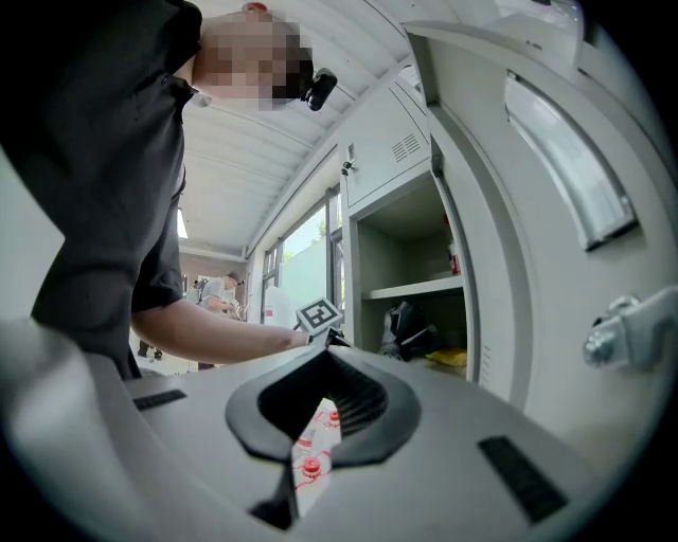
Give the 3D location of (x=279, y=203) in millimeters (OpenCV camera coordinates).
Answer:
(-908, -1052, 2373)

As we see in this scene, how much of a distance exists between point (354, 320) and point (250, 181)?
8.481 ft

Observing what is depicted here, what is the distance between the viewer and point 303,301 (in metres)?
2.158

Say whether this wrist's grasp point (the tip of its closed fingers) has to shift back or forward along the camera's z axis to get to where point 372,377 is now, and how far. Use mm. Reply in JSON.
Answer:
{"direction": "back", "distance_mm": 37}

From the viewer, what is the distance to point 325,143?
56.25 inches

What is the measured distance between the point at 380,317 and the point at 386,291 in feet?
0.323

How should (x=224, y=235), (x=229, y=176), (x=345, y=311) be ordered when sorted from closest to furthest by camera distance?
(x=345, y=311) → (x=229, y=176) → (x=224, y=235)

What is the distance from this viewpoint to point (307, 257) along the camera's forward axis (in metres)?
2.252

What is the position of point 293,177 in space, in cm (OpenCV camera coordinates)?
(-57.8, -126.8, 198.5)

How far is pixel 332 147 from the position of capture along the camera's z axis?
4.863 ft

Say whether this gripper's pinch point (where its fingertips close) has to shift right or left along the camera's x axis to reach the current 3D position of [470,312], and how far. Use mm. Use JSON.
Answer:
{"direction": "right", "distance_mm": 208}

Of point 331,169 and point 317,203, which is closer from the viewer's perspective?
point 331,169

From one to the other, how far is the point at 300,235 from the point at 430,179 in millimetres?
2506

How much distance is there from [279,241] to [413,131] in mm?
3307

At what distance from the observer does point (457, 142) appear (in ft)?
0.393

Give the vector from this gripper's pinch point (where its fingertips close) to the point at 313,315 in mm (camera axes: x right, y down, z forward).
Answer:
(-34, 29, 169)

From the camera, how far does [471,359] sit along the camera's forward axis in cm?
17.8

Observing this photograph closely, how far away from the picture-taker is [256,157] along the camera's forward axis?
5.515 ft

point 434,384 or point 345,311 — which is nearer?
point 434,384

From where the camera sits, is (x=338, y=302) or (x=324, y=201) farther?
(x=324, y=201)

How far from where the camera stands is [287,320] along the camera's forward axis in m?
1.378

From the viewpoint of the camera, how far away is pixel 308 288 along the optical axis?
2102mm

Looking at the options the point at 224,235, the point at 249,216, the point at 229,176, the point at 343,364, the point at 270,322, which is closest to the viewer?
the point at 343,364

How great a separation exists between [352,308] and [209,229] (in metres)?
4.121

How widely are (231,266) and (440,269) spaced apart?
4657 mm

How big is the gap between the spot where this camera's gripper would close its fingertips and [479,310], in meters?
0.233

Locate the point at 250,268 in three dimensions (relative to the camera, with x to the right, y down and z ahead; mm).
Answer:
(-2101, -33, 3666)
